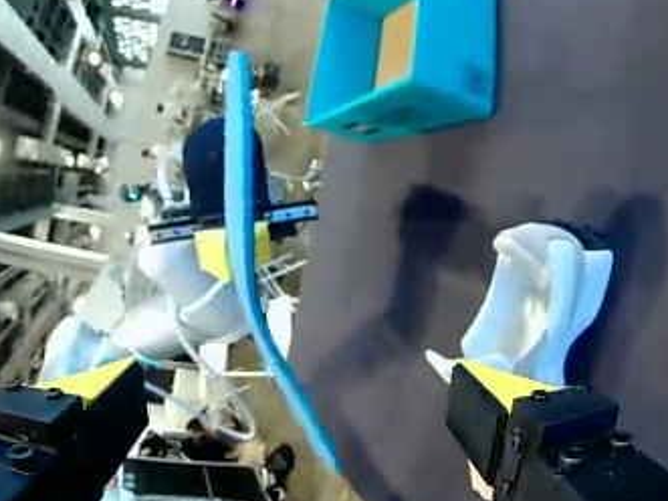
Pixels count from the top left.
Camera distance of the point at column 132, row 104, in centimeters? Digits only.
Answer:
621.4
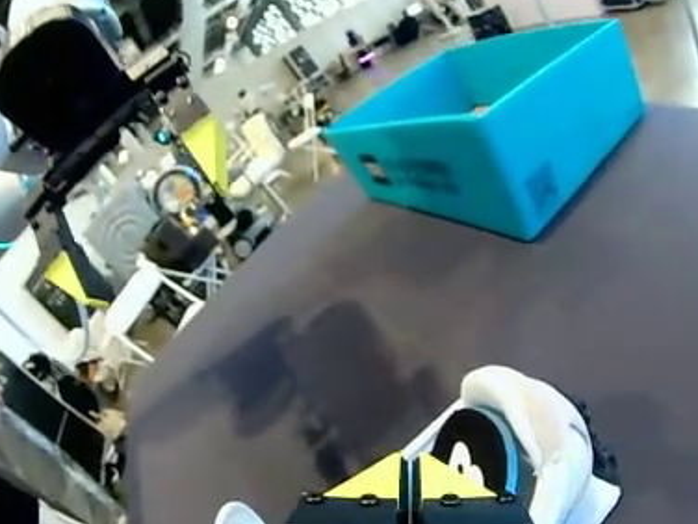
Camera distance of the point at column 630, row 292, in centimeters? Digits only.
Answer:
24.7
